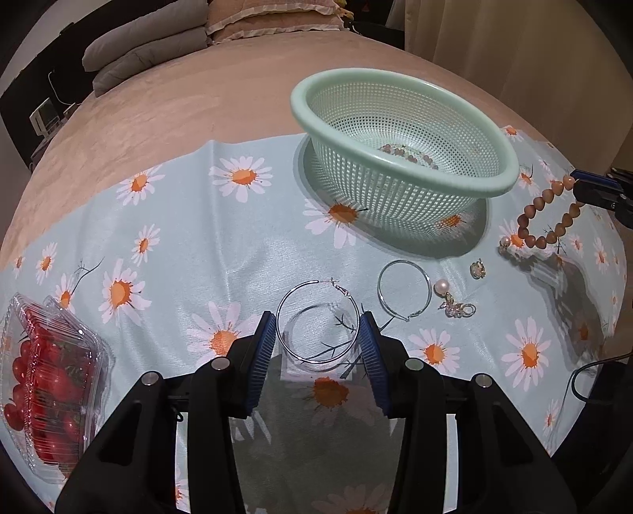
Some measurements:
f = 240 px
Could you estimate how far the spot at pixel <263, 143> is from the camera in mm?
Answer: around 236mm
Between the spot at pixel <483, 224> and the spot at pixel <175, 136>, which is further from where the shot was taken?
Answer: the spot at pixel <175, 136>
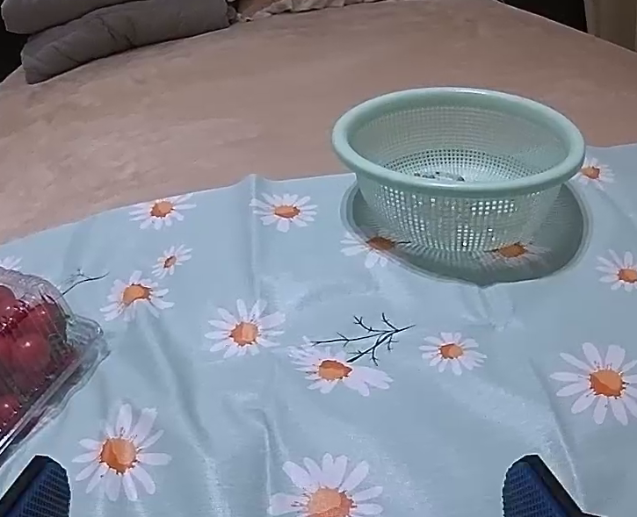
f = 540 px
Could you estimate how far the spot at pixel <78, 443> is from the camera in mm?
Answer: around 294mm
Between the spot at pixel <557, 335> and the spot at pixel <97, 277>, which is further from where the shot was taken?
Answer: the spot at pixel <97, 277>
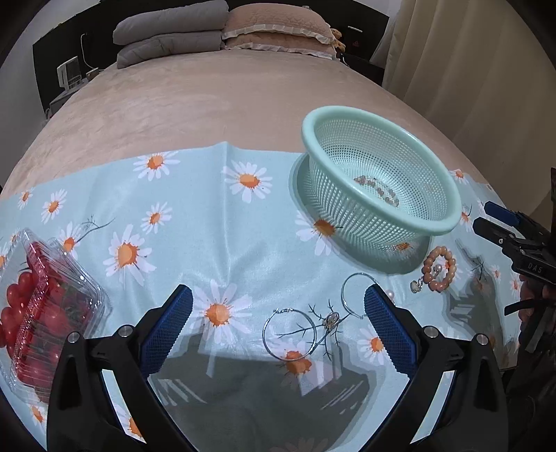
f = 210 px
Could you estimate how far the spot at pixel <382, 240> is from the camera in mm?
Answer: around 196mm
Between the spot at pixel <240, 247> and the spot at pixel <139, 310>, which is further from where the shot was taken?
Answer: the spot at pixel <240, 247>
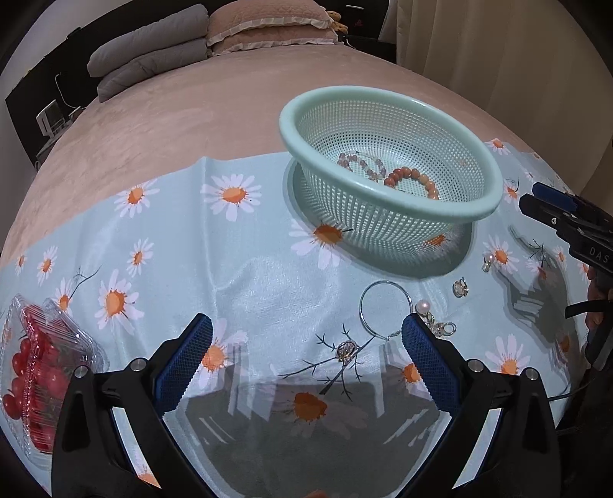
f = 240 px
Could you estimate how far the spot at pixel <282, 56> is from the camera in mm?
Answer: around 649mm
Between the spot at pixel <352, 361> and the spot at pixel <240, 181>, which is further from where the shot was taken?
Answer: the spot at pixel <240, 181>
